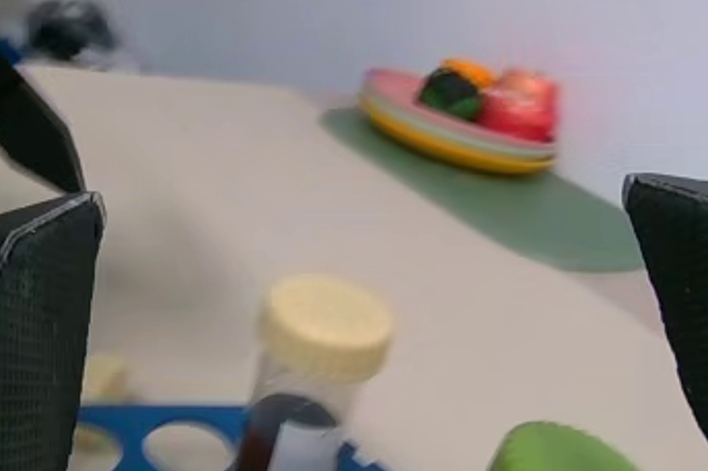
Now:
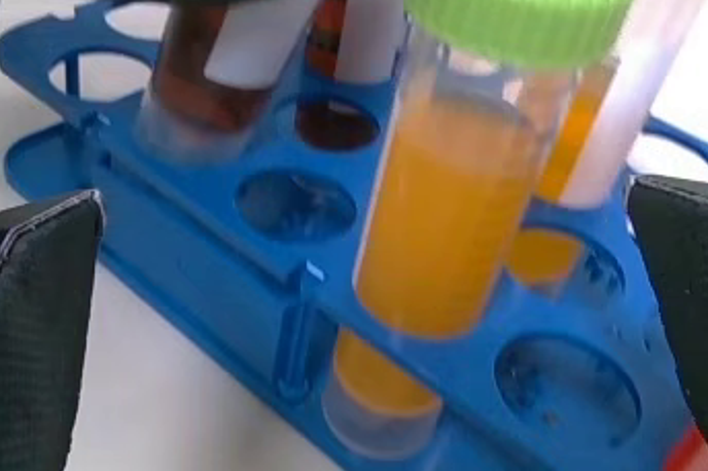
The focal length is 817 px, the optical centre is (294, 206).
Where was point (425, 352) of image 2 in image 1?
out of view
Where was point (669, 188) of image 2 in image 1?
on the gripper
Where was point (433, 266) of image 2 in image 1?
out of view
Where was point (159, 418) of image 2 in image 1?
out of view
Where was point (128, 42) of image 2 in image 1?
out of view
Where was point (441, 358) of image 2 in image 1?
out of view
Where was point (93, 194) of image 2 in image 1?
on the gripper
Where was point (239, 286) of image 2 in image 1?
out of view
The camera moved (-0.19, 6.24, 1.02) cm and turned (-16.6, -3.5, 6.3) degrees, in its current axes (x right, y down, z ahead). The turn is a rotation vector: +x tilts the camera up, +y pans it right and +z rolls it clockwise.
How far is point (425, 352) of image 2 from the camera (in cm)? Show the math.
Same point in image 1: out of view, so can't triangulate
Depth ≈ 15.7 cm
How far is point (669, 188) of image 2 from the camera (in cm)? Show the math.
Same point in image 1: it moves with the camera, so can't triangulate
Depth ≈ 9.6 cm
